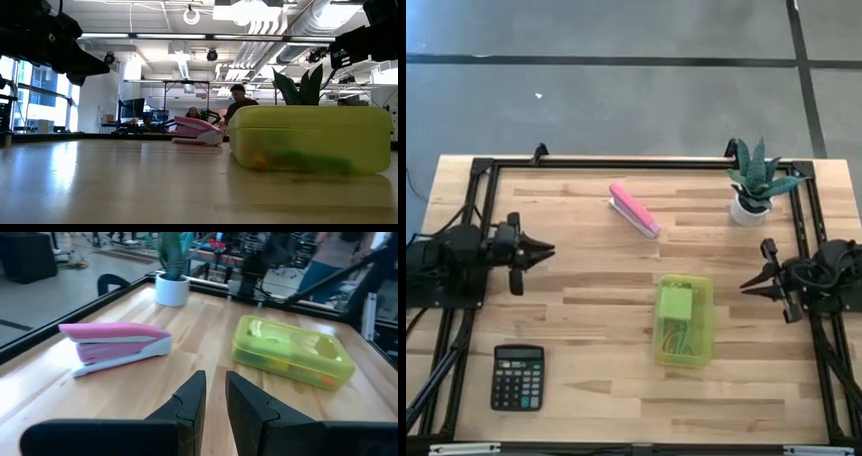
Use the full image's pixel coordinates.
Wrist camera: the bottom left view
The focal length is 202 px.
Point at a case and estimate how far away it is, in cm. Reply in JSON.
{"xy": [289, 350], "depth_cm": 35.8}
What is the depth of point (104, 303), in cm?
52.5
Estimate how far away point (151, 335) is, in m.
0.34
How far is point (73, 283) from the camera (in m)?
2.82
